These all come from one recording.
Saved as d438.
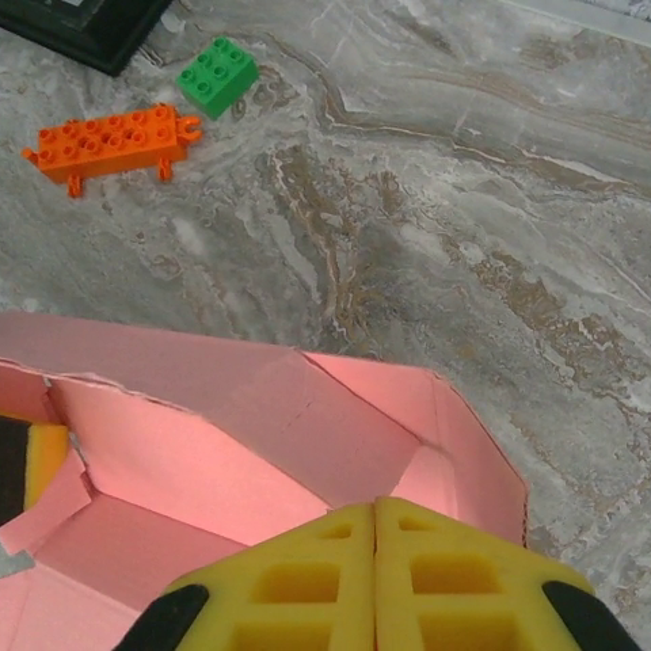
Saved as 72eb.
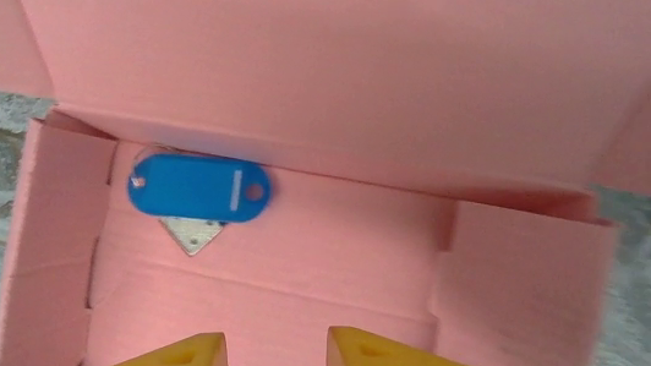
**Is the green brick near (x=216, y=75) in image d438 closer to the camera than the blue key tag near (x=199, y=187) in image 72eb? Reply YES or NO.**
NO.

